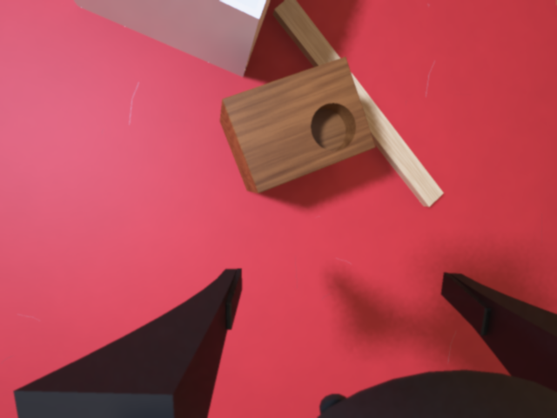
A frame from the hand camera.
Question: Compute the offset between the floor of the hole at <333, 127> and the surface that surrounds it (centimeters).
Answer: 1.6 centimetres.

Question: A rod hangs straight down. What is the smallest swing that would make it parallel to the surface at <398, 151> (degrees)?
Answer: 90 degrees.

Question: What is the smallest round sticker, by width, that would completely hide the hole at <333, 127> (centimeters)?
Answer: 2.8 centimetres.

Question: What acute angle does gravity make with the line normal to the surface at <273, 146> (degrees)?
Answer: 0 degrees.

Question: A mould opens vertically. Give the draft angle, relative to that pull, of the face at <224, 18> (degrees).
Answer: 0 degrees.

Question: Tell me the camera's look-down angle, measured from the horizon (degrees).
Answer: 78 degrees.

